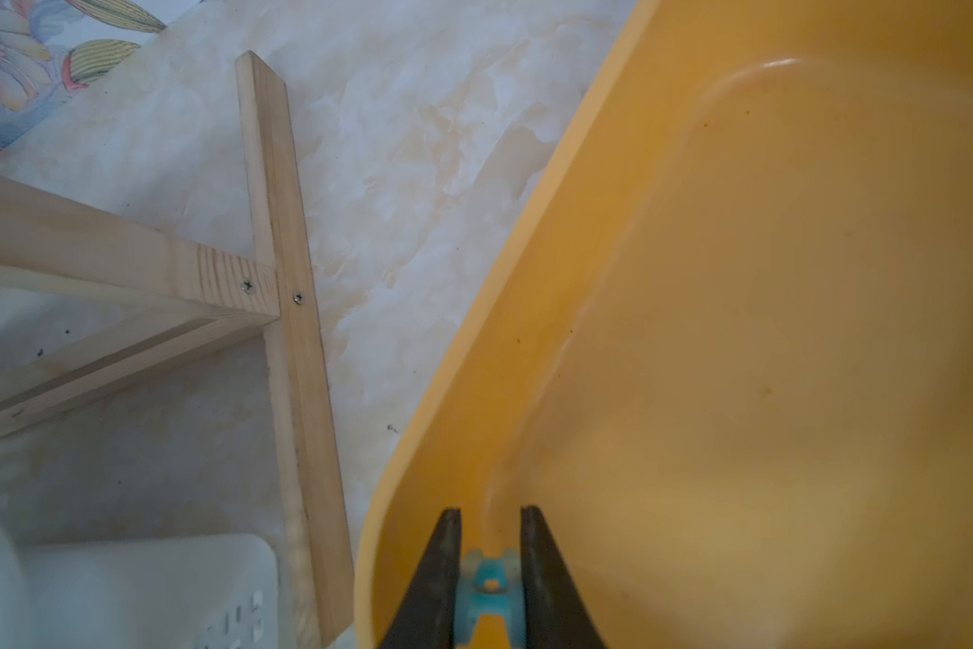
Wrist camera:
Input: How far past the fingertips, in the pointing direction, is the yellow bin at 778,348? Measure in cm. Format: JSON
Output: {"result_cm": 4.8}
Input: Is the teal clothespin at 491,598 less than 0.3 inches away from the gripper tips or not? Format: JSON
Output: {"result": false}
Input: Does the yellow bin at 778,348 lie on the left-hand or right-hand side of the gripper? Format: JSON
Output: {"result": "right"}
